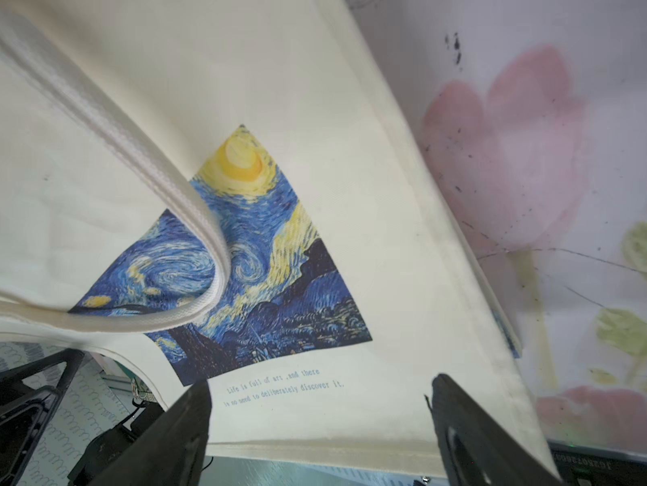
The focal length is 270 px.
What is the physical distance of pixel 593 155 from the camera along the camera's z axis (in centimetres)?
13.3

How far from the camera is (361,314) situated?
0.181 meters

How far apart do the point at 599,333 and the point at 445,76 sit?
17.1cm

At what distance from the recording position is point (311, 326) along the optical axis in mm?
202

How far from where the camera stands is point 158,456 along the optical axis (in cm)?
6.7

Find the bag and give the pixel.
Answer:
(312, 105)

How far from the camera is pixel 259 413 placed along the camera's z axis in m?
0.273

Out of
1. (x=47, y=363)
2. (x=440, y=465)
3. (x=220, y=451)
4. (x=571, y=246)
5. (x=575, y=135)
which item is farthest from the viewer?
(x=220, y=451)

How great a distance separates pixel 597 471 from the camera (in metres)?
0.219

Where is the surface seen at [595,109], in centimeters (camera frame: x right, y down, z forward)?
(12.4, -5.7, 12.5)

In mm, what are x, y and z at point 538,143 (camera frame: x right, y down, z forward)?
(108, -47, 139)

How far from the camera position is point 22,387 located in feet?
0.798

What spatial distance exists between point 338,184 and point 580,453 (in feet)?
0.882

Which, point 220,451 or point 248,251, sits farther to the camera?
point 220,451

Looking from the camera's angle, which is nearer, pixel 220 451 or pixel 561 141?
pixel 561 141

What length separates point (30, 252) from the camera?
0.600ft

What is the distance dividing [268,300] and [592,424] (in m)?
0.255

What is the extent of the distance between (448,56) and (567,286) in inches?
5.55
